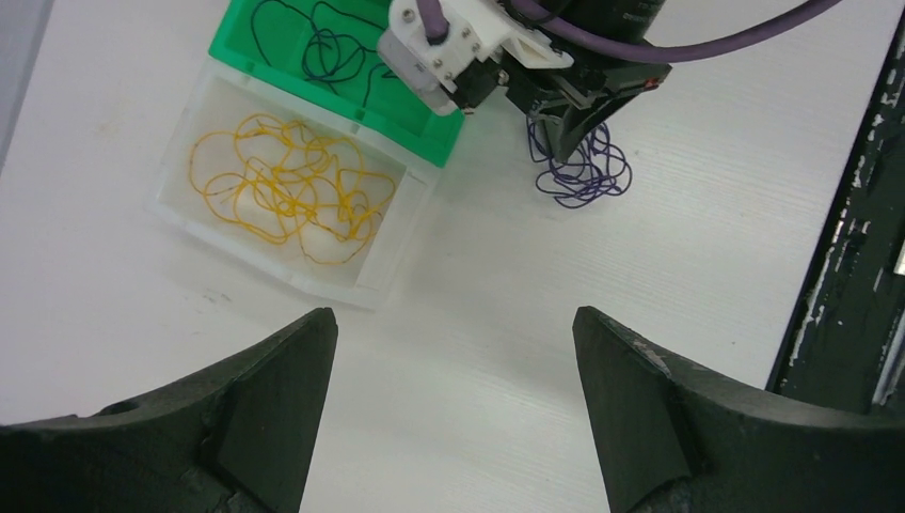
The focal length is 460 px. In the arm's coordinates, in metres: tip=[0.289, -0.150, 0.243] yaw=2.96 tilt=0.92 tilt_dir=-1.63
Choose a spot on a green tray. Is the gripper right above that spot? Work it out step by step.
Green tray: pixel (438, 127)
Where the gripper would land: (503, 287)
Offset right in the picture ≈ -0.044 m
Offset up in the picture ≈ 0.121 m
Picture right, in the arm's axes = (cos(yaw), sin(yaw)) = (cos(2.96), sin(2.96)) = (-0.984, 0.181)
Picture up, in the arm's axes = (-sin(yaw), cos(yaw)) = (-0.181, -0.984)
Move = offset right * picture right + offset up * picture up = -0.044 * (-0.984, 0.181) + 0.121 * (-0.181, -0.984) = (0.021, -0.127) m
New position = tip + move = (0.289, -0.150) + (0.021, -0.127) = (0.310, -0.277) m
Distance to move = sqrt(0.021^2 + (-0.127)^2) = 0.129 m
Lined up (within 0.02 m)? 0.129 >= 0.02, so no
